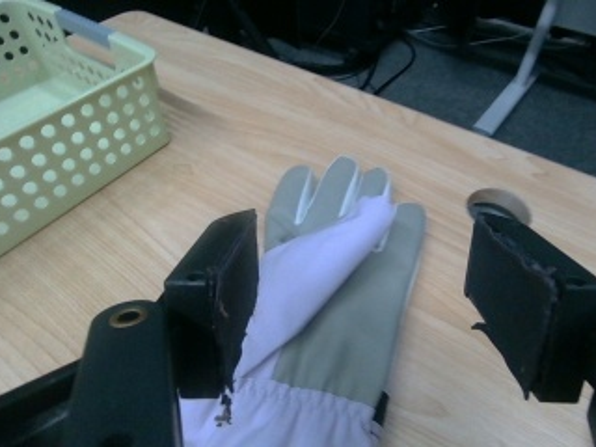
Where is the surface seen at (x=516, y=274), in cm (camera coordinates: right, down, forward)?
(4.2, 1.0, 7.4)

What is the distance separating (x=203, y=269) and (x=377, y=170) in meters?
0.26

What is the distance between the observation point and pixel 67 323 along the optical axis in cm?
26.4

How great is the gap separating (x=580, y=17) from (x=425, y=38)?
644 millimetres

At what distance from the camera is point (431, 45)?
1.71 meters

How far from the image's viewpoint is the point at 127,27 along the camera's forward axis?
1.754ft

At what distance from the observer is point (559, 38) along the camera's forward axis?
65.62 inches

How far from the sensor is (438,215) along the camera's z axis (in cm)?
31.1

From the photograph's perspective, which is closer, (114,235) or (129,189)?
(114,235)

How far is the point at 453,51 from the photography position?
167.6 cm

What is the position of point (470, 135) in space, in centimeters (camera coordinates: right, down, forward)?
(16.4, -8.4, 37.5)

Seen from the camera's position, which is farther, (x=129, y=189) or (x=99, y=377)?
(x=129, y=189)

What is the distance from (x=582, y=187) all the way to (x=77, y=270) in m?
0.40

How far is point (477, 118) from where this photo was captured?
1.38m

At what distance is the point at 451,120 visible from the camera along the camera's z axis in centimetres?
137.1

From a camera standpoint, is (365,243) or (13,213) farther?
(13,213)

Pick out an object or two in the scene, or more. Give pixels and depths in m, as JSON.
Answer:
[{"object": "grey-and-lavender glove", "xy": [330, 308], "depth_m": 0.239}]

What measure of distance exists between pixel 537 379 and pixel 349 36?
159.4 centimetres
